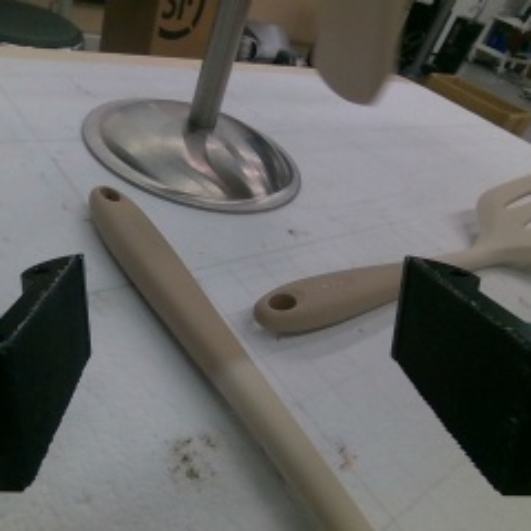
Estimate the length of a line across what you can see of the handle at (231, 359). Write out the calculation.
Actual span: about 1.6 cm
Opposite edges: (209, 376), (244, 350)
Span in pixels = sqrt((244 - 209)^2 + (376 - 350)^2) = 44 px
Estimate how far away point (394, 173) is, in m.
0.388
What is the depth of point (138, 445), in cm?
15.1
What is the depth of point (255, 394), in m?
0.158
